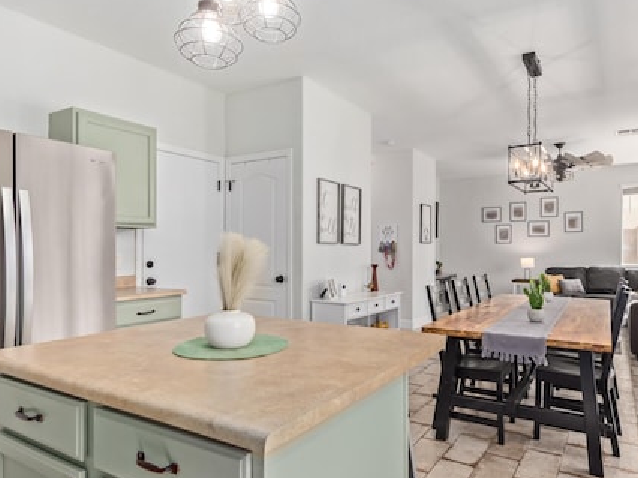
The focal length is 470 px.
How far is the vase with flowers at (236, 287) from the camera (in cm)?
133.6
